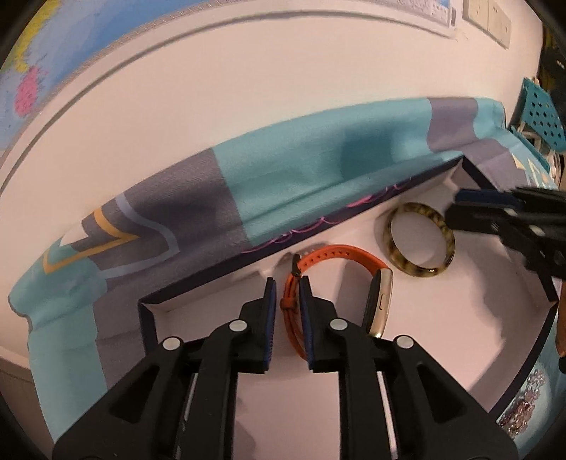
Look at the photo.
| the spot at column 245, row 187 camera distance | 17.9 cm |
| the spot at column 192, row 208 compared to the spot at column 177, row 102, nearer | the spot at column 177, row 102 |
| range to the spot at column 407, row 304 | 12.0 cm |
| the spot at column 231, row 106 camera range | 14.2 cm |
